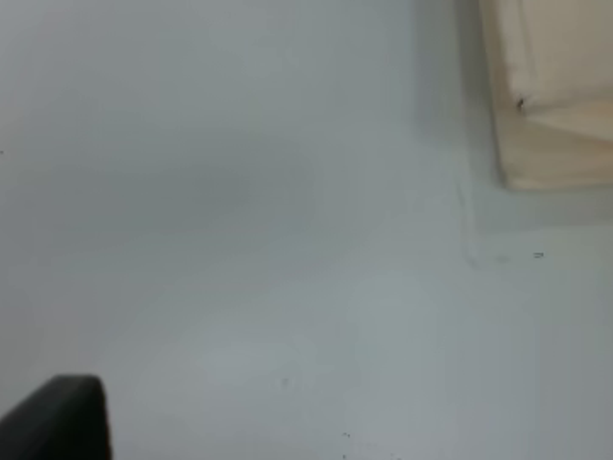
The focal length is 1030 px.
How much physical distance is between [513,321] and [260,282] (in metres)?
0.10

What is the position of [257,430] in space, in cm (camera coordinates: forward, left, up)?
(36.4, 1.7, -7.0)

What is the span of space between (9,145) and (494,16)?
19.8cm

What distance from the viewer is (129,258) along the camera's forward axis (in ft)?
1.30

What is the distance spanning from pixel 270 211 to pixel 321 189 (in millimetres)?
22

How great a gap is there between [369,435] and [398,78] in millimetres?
154

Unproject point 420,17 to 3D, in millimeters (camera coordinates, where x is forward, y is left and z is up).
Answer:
(450, -50, 94)

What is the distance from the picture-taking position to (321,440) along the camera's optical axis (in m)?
0.36

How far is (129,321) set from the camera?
15.21 inches

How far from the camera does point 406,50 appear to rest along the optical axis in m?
0.44

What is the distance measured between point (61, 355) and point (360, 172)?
0.433 feet

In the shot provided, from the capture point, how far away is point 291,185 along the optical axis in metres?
0.41

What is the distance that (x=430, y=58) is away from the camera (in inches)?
17.26

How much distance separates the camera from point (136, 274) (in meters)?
0.39

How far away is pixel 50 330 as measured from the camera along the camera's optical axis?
0.39 m

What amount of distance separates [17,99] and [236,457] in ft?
0.58

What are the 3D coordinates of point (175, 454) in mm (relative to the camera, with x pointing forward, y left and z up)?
(362, 44, -77)

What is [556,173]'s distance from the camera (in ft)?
1.28
